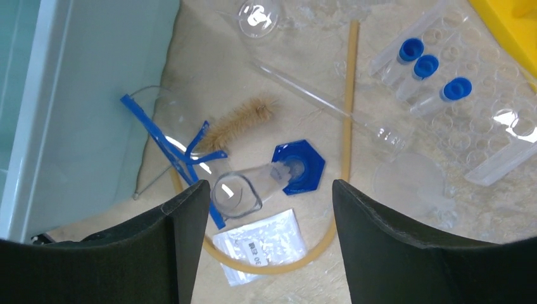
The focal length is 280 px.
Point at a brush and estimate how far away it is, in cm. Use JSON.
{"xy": [240, 121], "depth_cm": 26.7}
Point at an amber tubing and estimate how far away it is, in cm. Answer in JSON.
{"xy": [347, 94], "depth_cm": 26.0}
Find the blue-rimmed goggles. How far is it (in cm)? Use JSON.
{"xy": [170, 149], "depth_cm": 25.4}
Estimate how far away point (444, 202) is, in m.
0.245
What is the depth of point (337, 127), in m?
0.267
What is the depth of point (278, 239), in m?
0.282
